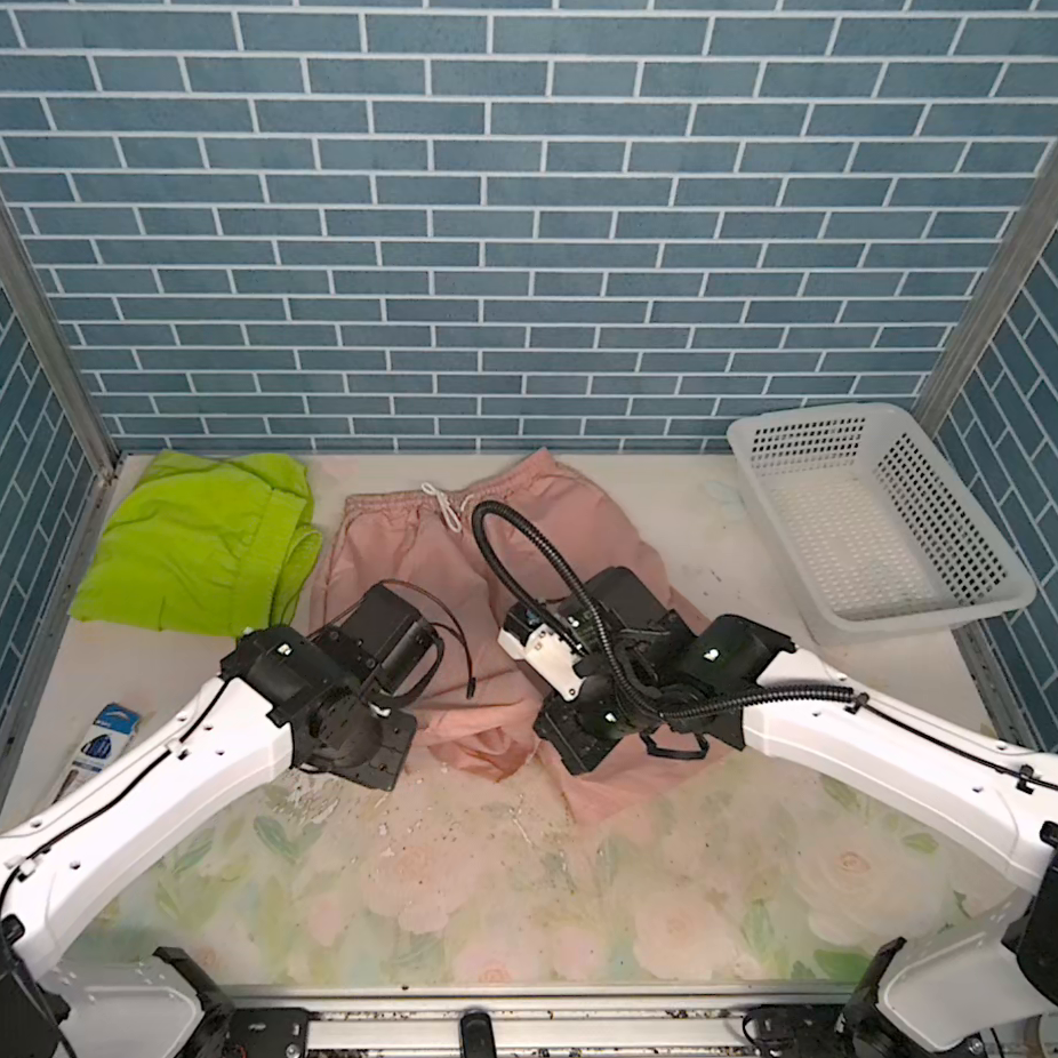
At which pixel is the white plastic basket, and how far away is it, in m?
(886, 536), 1.158 m
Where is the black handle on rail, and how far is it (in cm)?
(479, 1046), 71.8 cm
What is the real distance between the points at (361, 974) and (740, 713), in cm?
48.2
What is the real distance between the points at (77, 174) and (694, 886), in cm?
102.9
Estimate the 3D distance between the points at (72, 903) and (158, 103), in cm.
80.8
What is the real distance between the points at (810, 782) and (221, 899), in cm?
63.6
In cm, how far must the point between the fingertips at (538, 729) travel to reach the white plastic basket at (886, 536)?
64.0
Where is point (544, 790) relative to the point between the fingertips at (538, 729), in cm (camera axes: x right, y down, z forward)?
1.4, 8.9, 9.9
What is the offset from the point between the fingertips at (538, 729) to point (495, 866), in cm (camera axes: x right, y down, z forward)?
-4.0, 15.5, 5.7
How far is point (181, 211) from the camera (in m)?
0.995
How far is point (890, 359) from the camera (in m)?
1.161
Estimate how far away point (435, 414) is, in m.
1.240
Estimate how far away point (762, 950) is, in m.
0.814
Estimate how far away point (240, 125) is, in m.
0.918
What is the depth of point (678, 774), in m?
0.918
